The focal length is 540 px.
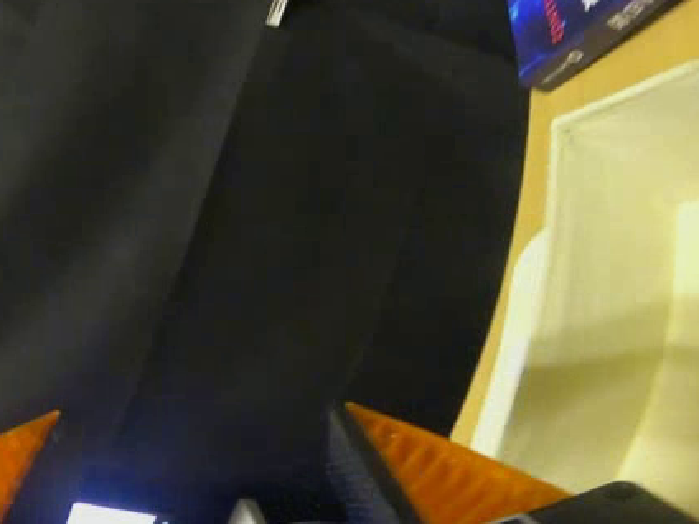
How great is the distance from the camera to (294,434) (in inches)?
35.23

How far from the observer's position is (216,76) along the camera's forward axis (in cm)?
84.3

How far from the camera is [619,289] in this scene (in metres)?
0.308

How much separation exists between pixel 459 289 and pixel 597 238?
691 millimetres

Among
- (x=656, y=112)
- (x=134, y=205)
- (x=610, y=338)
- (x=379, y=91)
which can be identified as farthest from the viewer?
(x=379, y=91)

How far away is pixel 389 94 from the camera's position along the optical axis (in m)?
0.926

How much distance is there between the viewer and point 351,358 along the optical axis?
921 millimetres

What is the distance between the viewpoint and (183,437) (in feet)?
2.744

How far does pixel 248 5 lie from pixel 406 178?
46.1cm

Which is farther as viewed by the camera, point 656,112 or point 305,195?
point 305,195

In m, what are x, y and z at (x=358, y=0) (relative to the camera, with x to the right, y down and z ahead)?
(0.042, -0.542, 0.892)

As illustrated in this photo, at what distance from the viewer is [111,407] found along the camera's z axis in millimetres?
791

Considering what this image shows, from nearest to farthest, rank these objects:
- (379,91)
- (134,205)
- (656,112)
(656,112) → (134,205) → (379,91)

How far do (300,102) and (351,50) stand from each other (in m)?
0.156

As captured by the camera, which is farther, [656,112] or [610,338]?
[610,338]

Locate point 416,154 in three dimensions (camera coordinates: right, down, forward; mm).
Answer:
(124, -214, 945)

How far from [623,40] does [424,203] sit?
55.8 centimetres

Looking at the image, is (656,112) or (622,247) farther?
(622,247)

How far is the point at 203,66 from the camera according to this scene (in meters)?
0.836

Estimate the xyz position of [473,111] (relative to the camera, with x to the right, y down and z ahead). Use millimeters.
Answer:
(247, -313, 975)

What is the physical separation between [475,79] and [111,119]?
2.218ft

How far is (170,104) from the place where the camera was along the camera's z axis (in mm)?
813

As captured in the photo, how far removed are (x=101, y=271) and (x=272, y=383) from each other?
0.351 meters
